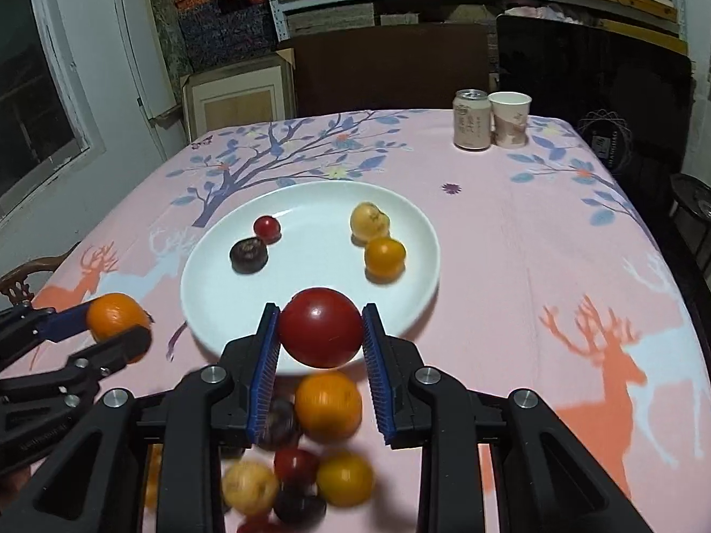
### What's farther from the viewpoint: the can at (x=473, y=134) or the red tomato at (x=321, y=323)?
The can.

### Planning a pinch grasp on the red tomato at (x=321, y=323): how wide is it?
3.1 centimetres.

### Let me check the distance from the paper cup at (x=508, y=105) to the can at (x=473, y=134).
7.8 centimetres.

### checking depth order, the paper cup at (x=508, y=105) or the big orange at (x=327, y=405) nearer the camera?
The big orange.

